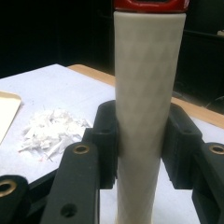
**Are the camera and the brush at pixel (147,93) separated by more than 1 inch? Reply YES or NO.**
YES

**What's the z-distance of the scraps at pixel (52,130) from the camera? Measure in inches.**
15.6

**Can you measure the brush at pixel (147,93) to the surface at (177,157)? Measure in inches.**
1.1

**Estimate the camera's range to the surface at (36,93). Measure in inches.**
20.8

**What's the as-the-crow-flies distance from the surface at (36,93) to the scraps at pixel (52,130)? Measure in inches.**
6.8

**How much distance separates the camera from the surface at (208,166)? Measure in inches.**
2.5

